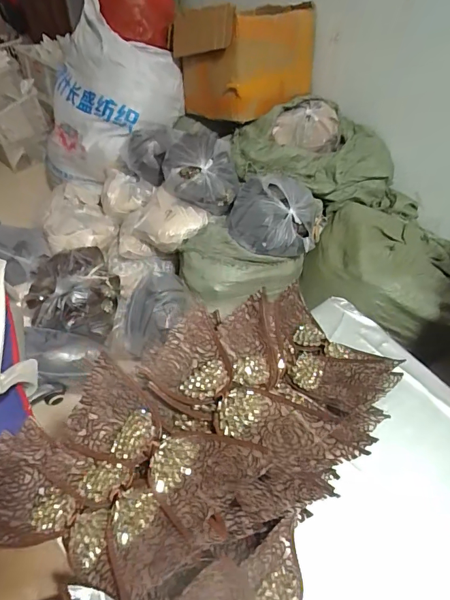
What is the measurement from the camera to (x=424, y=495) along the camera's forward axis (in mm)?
503

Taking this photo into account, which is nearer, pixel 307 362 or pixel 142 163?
pixel 307 362

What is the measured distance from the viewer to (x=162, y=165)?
1.302m

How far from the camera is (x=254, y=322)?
50.4 centimetres

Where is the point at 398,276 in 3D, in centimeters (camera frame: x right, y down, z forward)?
(49.2, -6.6, 111.9)

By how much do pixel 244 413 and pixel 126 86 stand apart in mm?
1442

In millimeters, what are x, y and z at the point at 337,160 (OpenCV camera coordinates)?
(382, -474, 1339)

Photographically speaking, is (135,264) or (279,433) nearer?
(279,433)

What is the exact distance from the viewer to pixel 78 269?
4.191 feet

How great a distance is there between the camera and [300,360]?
570 millimetres

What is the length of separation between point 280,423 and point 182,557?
15.0 centimetres

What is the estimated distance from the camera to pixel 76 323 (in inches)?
49.20

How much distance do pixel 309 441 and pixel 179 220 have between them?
99.3 centimetres

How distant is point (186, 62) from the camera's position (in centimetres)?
137.9

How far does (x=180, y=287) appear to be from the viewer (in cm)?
128.2

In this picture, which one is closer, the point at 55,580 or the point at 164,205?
the point at 55,580

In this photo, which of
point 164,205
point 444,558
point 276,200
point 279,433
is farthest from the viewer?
point 164,205

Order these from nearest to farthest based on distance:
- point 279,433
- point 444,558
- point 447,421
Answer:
1. point 279,433
2. point 444,558
3. point 447,421

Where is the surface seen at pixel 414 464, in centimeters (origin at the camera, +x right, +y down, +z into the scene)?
(25.1, 21.7, 52.2)

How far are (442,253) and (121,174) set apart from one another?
45.50 inches

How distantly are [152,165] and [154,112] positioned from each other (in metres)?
0.298

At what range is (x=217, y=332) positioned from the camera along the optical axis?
495mm

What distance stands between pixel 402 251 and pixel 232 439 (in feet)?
3.189
